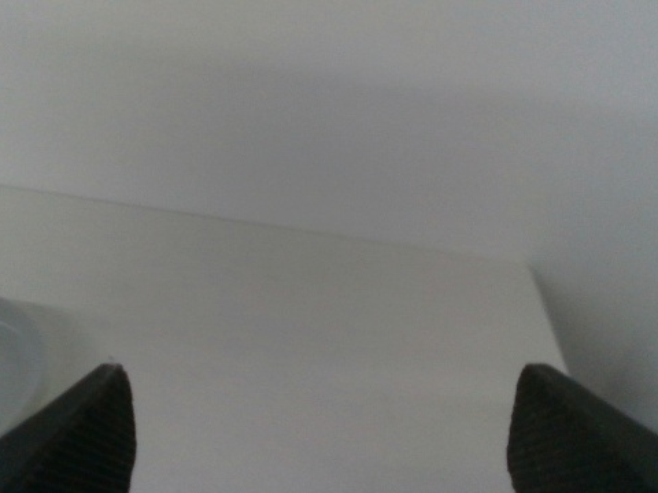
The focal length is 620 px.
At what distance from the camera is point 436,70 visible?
1.875ft

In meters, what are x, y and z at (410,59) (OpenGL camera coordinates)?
(0.073, 0.169, -0.567)

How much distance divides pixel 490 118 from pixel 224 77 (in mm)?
253

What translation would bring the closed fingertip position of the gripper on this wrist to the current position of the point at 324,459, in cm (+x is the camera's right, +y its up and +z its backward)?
(-0.3, -10.9, -29.0)

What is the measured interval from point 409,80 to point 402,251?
0.582ft

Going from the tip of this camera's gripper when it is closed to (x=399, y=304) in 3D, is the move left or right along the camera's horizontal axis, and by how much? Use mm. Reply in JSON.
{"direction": "right", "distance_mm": 65}

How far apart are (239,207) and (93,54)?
205mm

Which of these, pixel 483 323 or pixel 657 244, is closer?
pixel 483 323

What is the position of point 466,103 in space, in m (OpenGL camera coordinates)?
(0.128, 0.133, -0.587)

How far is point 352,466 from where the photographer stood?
40.9 cm

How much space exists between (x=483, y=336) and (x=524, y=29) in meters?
0.27

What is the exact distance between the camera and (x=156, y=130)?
60.9cm

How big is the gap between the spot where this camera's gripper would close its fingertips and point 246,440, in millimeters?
312

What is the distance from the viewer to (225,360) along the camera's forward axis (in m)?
0.47

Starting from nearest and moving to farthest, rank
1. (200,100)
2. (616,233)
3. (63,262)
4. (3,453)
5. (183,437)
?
1. (3,453)
2. (183,437)
3. (63,262)
4. (200,100)
5. (616,233)

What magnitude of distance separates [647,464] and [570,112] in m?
0.56

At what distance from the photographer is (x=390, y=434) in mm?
439

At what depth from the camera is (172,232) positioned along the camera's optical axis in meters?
0.60

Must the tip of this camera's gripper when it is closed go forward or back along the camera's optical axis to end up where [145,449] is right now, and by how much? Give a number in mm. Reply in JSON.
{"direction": "forward", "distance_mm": 269}

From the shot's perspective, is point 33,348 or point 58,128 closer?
point 33,348

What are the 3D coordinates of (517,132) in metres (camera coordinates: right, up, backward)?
(0.177, 0.108, -0.599)

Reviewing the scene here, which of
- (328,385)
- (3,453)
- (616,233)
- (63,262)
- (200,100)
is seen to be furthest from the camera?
(616,233)

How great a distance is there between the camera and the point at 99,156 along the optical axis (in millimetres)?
626

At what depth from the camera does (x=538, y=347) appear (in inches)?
21.85

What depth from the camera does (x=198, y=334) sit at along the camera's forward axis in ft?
1.61

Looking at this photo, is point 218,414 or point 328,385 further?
point 328,385

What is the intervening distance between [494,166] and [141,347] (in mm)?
374
